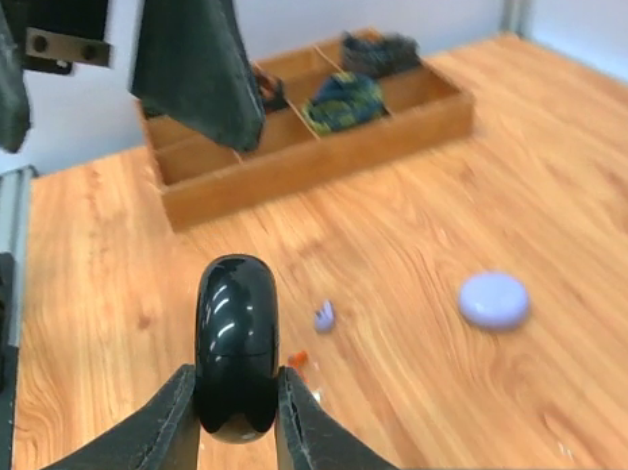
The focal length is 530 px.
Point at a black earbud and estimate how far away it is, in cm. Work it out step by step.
Pixel: (237, 297)
Opposite edges: (235, 442), (239, 256)
Apparent size = √((239 - 235)² + (442 - 256)²) = 186 px
Physical size ≈ 4.5 cm
Distance = focal length · physical size / apparent size = 530 · 4.5 / 186 = 12.8 cm
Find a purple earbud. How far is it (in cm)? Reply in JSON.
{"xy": [324, 320], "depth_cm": 41.4}
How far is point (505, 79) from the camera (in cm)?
66.0
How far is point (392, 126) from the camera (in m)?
0.544
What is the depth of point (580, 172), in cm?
50.1
